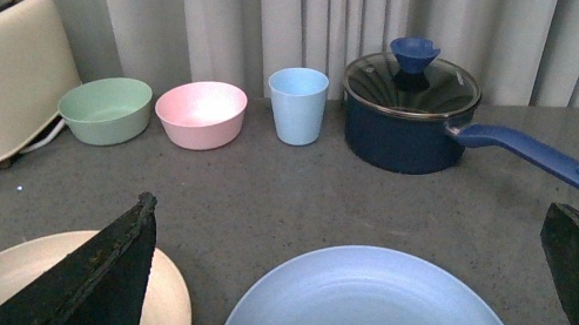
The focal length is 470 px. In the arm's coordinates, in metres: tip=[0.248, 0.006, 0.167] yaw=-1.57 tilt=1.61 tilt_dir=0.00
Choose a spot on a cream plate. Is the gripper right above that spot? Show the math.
Cream plate: pixel (166, 316)
Where the gripper would land: below the image
Gap right in the image ≈ -0.123 m
Gap up in the image ≈ 0.168 m
Image right, in the arm's axes = (cos(yaw), sin(yaw)) = (cos(-1.57), sin(-1.57)) = (0.001, -1.000)
Image up, in the arm's axes = (-sin(yaw), cos(yaw)) = (1.000, 0.001)
Move = gap right × image right + gap up × image up = -0.123 × (0.001, -1.000) + 0.168 × (1.000, 0.001) = (0.168, 0.123) m
Target = tip + move = (0.248, 0.006) + (0.168, 0.123) = (0.416, 0.129) m
Length of the move = √(0.168² + 0.123²) = 0.208 m
Lined up (within 0.02 m)? 0.208 ≥ 0.02, so no
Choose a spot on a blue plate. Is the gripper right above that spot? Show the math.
Blue plate: pixel (372, 323)
Where the gripper would land: below the image
Gap right in the image ≈ 0.040 m
Gap up in the image ≈ 0.179 m
Image right, in the arm's axes = (cos(yaw), sin(yaw)) = (cos(-1.57), sin(-1.57)) = (0.001, -1.000)
Image up, in the arm's axes = (-sin(yaw), cos(yaw)) = (1.000, 0.001)
Move = gap right × image right + gap up × image up = 0.040 × (0.001, -1.000) + 0.179 × (1.000, 0.001) = (0.179, -0.040) m
Target = tip + move = (0.248, 0.006) + (0.179, -0.040) = (0.427, -0.034) m
Length of the move = √(0.179² + (-0.040)²) = 0.183 m
Lined up (within 0.02 m)? 0.183 ≥ 0.02, so no
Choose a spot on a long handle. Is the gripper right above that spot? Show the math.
Long handle: pixel (542, 157)
Where the gripper would land: below the image
Gap right in the image ≈ 0.212 m
Gap up in the image ≈ 0.294 m
Image right, in the arm's axes = (cos(yaw), sin(yaw)) = (cos(-1.57), sin(-1.57)) = (0.001, -1.000)
Image up, in the arm's axes = (-sin(yaw), cos(yaw)) = (1.000, 0.001)
Move = gap right × image right + gap up × image up = 0.212 × (0.001, -1.000) + 0.294 × (1.000, 0.001) = (0.294, -0.212) m
Target = tip + move = (0.248, 0.006) + (0.294, -0.212) = (0.542, -0.206) m
Length of the move = √(0.294² + (-0.212)²) = 0.362 m
Lined up (within 0.02 m)? 0.362 ≥ 0.02, so no
